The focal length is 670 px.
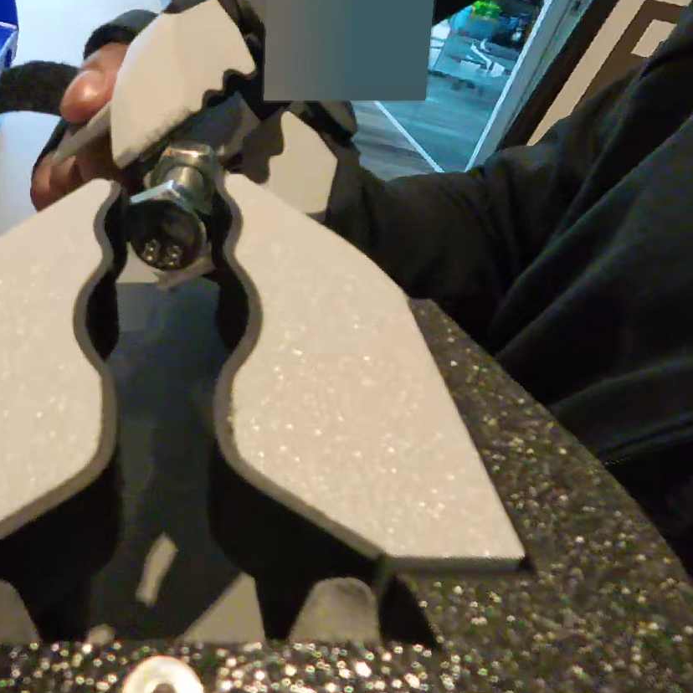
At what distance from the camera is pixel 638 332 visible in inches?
12.66

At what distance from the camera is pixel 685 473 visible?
0.904 feet

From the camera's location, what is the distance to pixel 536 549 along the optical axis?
7.6 cm

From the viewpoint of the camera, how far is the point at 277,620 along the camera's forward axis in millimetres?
221

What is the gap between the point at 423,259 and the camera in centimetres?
40.1

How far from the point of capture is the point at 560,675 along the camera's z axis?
67 millimetres
